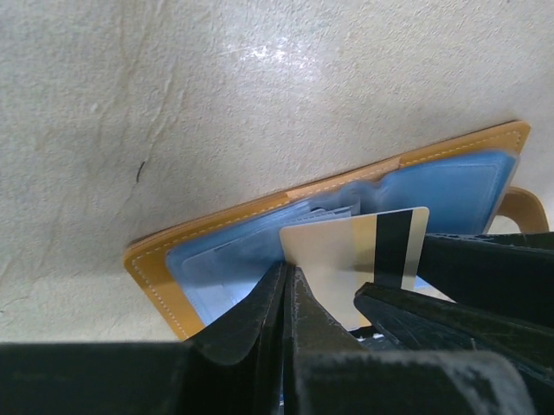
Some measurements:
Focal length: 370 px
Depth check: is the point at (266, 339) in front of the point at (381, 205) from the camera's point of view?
yes

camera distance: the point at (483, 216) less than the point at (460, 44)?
no

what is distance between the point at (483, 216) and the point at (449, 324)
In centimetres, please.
6.9 centimetres

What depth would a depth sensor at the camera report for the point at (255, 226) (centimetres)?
13.2 centimetres

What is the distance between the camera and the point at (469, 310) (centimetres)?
11.5 centimetres

